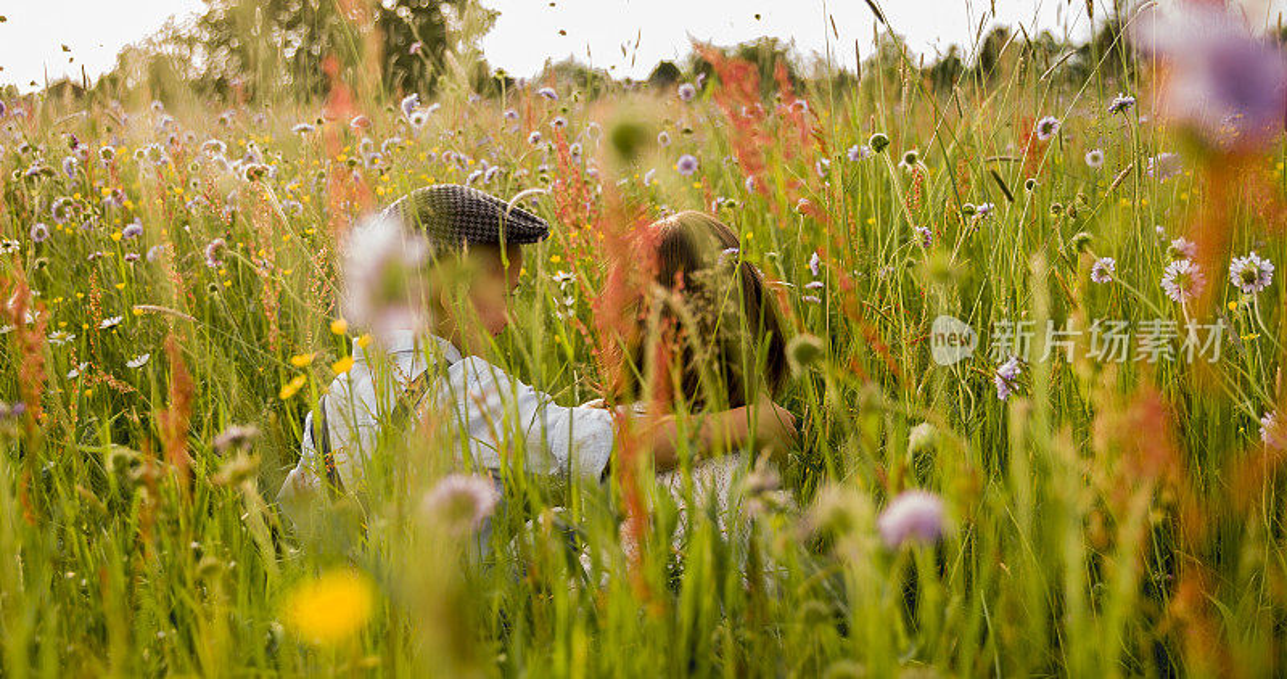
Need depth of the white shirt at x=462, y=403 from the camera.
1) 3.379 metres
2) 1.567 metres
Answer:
2)
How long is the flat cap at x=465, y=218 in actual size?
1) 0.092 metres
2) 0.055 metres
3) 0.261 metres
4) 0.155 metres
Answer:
3)
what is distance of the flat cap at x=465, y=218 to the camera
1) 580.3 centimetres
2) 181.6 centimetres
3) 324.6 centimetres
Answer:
2)
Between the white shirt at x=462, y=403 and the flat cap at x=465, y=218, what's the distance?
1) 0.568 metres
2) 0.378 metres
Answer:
2)
